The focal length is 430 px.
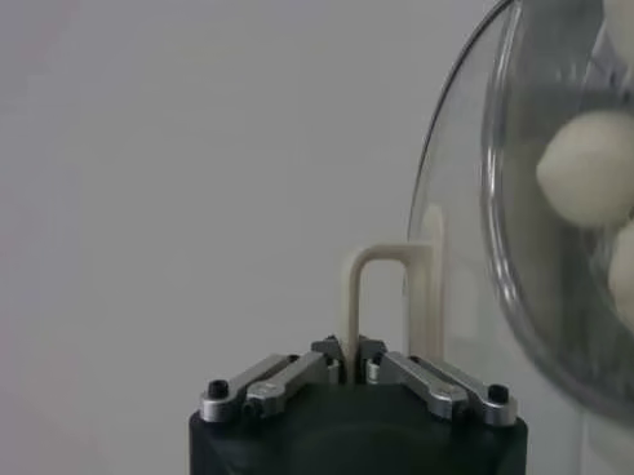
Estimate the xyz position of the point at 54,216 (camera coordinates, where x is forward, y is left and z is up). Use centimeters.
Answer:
(52.4, 31.9, 2.6)

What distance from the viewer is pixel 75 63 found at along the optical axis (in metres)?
0.519

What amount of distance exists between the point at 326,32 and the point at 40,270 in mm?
453

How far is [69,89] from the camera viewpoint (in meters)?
0.520

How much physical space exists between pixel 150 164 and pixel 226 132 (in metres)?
0.101

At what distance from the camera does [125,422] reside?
1.740 ft

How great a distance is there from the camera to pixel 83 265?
0.525 m

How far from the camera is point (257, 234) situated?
0.527 m

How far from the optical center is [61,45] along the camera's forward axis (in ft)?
1.699

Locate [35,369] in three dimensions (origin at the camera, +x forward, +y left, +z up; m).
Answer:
(0.526, 0.346, -0.163)

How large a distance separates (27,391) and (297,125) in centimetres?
46.6

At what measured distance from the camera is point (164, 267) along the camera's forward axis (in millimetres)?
527

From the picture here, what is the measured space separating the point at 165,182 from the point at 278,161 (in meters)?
0.139

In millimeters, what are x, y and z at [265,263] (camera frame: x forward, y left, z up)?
(529, 63, -33)

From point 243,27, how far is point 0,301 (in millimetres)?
445

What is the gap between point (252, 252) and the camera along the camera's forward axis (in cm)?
52.8

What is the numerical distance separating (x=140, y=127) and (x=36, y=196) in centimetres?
15.1

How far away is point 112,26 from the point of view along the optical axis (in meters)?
0.518
